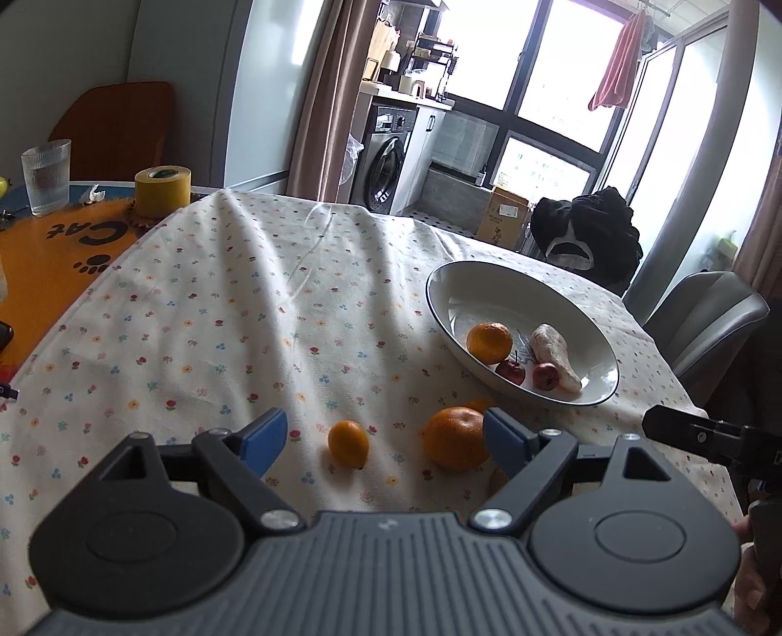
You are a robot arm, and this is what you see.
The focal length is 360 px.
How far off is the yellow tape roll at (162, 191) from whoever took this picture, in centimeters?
~37 centimeters

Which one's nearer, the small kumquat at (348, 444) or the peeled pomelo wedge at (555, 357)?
The small kumquat

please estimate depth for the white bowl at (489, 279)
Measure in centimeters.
~39 centimeters

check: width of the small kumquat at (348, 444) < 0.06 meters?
Yes

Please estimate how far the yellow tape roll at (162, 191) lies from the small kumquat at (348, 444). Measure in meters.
~0.39 meters

